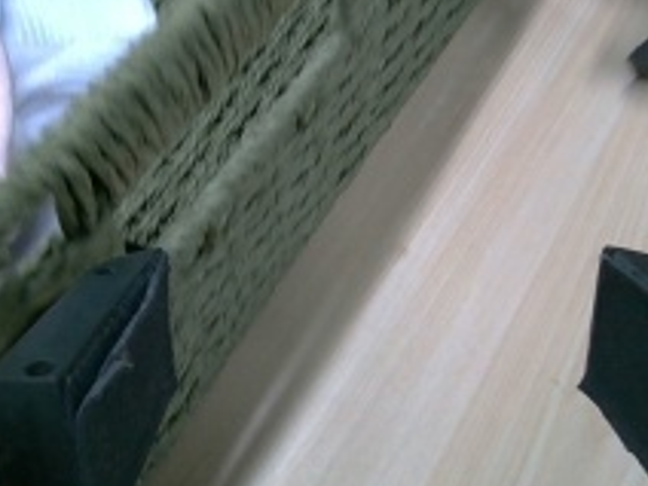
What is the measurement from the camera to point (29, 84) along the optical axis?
8.09 inches

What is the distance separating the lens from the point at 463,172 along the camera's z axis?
0.770 feet

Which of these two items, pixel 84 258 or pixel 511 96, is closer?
pixel 84 258

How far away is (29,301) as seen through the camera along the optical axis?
78 mm

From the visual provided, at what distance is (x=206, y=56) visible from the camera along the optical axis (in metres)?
0.107

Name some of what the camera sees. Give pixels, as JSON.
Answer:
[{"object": "woven basket", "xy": [282, 84]}]

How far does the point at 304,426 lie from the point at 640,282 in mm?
118

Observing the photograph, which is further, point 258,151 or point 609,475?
point 609,475

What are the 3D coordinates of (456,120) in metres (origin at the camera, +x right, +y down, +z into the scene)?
(0.049, -0.045, 0.247)

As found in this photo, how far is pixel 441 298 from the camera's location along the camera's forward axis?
21.0 centimetres

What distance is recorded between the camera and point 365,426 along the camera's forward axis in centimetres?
18.8

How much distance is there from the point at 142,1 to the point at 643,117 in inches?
7.75

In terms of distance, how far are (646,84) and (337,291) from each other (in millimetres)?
157

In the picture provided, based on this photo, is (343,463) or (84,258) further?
(343,463)

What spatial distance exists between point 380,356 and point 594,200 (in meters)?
0.099

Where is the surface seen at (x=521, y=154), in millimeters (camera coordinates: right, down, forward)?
(71, -32, 241)

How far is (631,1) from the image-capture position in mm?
289

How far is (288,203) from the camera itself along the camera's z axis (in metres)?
0.179
